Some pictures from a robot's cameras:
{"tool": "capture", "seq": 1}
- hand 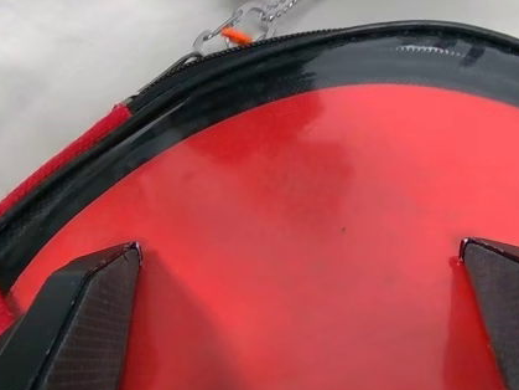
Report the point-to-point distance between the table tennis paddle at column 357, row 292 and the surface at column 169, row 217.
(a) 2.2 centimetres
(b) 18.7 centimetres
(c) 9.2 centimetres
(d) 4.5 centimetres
(d) 4.5 centimetres

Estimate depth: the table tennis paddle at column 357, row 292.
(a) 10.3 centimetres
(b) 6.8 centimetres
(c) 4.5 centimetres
(a) 10.3 centimetres

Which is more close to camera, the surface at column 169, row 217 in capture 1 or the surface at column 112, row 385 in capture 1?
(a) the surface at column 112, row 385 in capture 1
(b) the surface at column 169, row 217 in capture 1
(a) the surface at column 112, row 385 in capture 1

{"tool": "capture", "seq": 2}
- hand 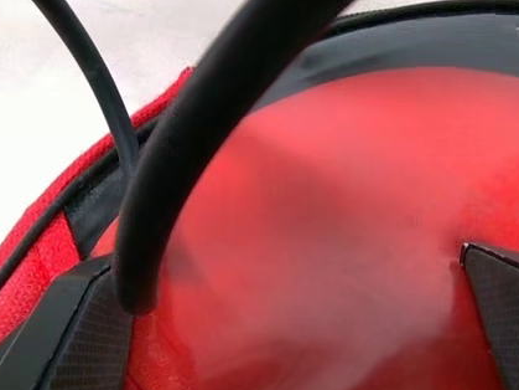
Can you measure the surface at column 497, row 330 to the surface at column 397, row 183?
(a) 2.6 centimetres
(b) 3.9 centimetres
(b) 3.9 centimetres

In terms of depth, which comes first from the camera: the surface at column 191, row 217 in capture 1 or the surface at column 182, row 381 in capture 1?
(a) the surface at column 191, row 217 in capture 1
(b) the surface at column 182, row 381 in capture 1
(b) the surface at column 182, row 381 in capture 1

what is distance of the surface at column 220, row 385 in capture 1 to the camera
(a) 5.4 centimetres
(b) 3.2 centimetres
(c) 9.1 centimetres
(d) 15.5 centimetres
(c) 9.1 centimetres

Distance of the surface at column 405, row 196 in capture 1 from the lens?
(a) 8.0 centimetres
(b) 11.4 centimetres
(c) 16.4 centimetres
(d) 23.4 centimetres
(b) 11.4 centimetres

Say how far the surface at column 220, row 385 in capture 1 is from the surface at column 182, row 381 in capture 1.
0.7 centimetres.

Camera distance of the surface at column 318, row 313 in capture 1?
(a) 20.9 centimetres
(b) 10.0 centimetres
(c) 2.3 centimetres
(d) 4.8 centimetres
(b) 10.0 centimetres

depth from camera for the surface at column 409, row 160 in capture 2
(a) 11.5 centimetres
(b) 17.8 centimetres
(a) 11.5 centimetres

